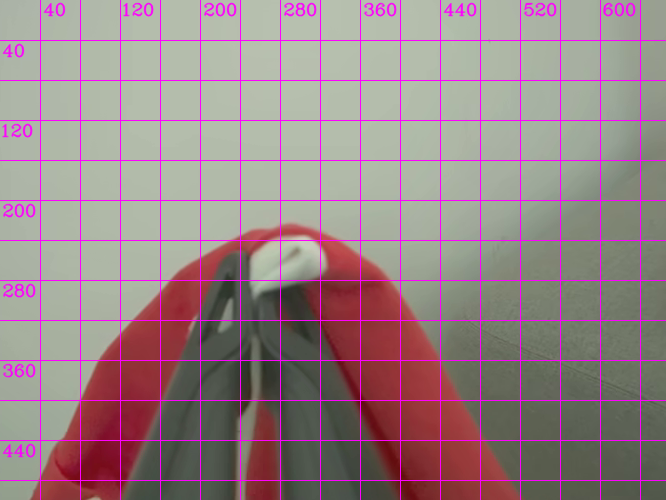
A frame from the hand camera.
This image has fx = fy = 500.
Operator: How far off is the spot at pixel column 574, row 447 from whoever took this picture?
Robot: 23 in
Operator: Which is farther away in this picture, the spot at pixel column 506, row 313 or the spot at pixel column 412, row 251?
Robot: the spot at pixel column 412, row 251
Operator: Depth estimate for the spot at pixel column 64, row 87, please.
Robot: 23 in
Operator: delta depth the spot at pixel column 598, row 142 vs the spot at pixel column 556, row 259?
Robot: 18 in
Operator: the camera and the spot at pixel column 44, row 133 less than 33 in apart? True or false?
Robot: true
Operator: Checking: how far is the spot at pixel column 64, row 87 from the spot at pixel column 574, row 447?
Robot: 29 in
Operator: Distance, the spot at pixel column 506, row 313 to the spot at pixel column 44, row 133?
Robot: 25 in
